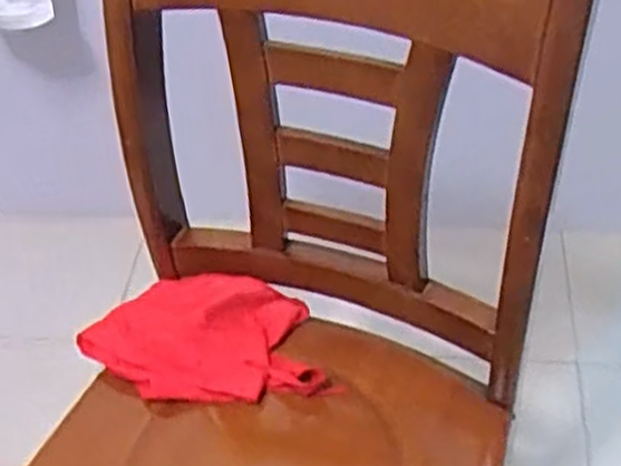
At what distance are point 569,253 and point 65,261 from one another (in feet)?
3.376

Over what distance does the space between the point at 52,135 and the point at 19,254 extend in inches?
12.75

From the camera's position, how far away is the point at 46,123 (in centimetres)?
162.4

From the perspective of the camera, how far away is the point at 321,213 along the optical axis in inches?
33.08

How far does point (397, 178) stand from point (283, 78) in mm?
133

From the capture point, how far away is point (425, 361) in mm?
917

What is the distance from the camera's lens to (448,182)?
109.0cm

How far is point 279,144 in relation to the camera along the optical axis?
81.0cm

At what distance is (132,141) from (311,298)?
248mm

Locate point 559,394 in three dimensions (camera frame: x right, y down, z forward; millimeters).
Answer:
(395, 256, 1366)

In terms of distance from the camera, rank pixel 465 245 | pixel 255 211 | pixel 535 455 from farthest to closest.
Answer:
pixel 535 455
pixel 465 245
pixel 255 211

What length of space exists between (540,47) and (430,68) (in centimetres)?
10.0

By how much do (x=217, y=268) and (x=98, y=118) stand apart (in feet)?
2.524

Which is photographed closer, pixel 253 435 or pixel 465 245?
pixel 253 435

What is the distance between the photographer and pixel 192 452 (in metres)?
0.878

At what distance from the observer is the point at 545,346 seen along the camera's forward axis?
141.1 cm

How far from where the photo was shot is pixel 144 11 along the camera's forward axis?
0.735m

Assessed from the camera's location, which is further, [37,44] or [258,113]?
[37,44]

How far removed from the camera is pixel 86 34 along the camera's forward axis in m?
1.399

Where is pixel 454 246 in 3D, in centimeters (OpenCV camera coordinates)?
(19.3, 1.9, 116.1)

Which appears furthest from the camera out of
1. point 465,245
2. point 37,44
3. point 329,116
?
point 37,44

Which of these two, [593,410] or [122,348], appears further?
[593,410]

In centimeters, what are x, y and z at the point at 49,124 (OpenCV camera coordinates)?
(-48.4, -20.2, 162.4)
